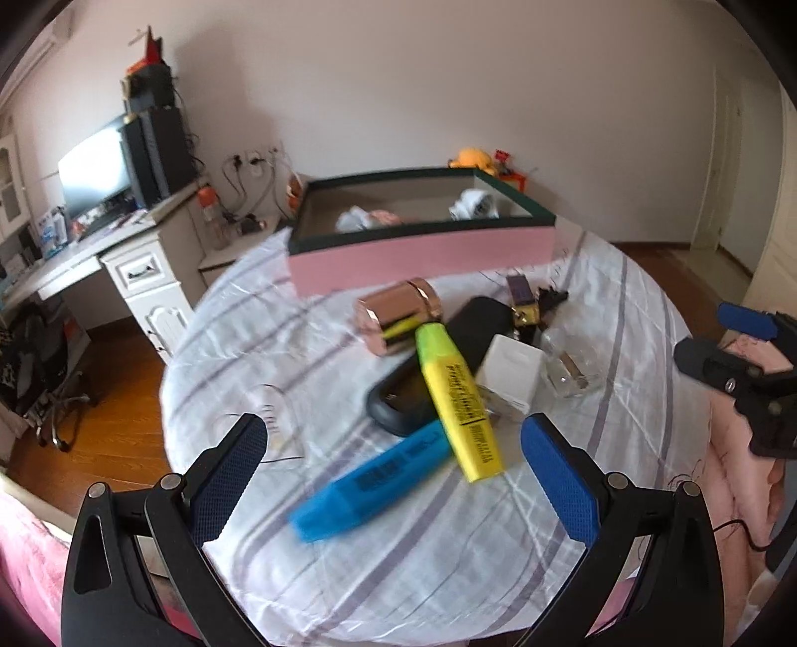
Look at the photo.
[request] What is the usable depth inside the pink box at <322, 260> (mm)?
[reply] 50 mm
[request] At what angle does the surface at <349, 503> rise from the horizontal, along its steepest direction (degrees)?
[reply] 20 degrees
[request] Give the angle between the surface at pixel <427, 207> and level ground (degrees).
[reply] 2 degrees
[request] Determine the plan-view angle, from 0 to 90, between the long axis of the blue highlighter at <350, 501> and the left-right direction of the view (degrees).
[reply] 39 degrees
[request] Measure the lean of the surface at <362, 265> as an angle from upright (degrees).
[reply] 2 degrees
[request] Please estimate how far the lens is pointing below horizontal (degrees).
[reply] 41 degrees
